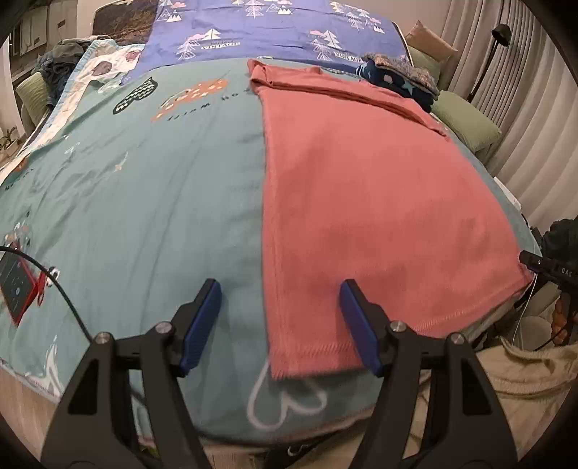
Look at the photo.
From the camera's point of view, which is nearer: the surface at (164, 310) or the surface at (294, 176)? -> surface at (164, 310)
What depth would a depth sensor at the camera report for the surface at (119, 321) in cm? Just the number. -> 10.8
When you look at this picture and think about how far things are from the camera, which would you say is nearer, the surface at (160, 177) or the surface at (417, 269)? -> surface at (417, 269)
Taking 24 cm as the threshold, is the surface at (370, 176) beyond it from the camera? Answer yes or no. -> No.
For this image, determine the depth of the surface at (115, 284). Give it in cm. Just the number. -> 12.4
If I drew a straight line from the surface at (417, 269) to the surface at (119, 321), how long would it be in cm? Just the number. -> 20.8
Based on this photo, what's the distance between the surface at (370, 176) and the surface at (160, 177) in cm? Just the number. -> 19.1
